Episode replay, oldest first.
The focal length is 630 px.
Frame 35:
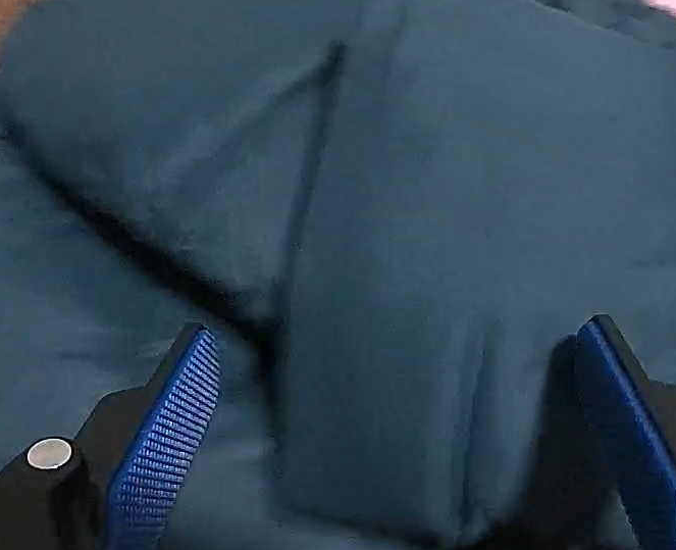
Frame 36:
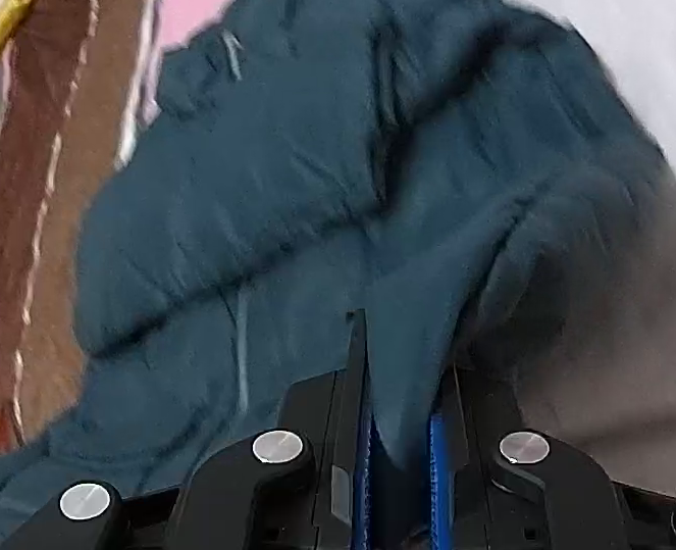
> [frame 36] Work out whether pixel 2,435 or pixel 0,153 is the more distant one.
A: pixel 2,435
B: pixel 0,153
B
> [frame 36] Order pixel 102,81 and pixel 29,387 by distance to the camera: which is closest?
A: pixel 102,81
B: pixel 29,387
B
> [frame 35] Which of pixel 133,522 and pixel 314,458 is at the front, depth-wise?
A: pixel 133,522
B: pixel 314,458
A
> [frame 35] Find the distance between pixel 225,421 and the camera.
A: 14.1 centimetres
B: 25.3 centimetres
A
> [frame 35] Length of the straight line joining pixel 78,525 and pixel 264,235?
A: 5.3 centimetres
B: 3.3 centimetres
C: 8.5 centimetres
C
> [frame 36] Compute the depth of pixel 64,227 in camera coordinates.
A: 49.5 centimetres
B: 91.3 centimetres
B
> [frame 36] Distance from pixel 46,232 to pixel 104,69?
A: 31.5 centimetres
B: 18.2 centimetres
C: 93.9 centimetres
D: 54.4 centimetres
A
